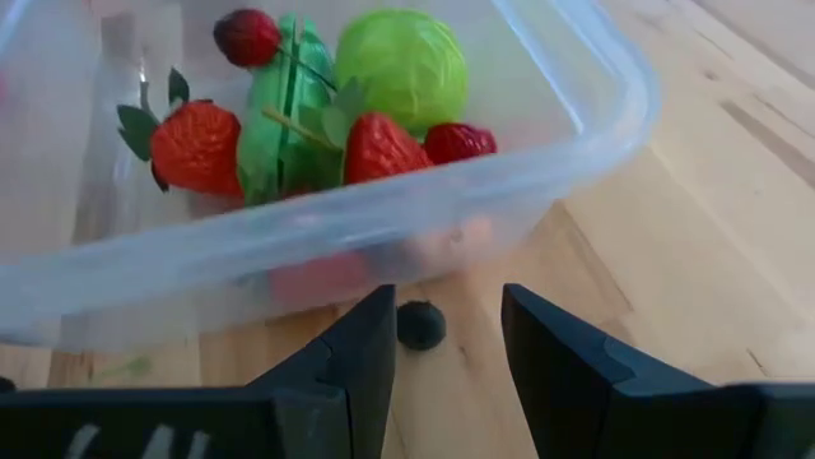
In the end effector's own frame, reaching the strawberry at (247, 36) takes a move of 3 inches to the left, 3 inches up and 2 inches forward.
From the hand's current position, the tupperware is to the left.
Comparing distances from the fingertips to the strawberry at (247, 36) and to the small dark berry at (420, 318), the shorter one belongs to the small dark berry.
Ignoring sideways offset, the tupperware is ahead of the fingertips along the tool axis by 2 inches.
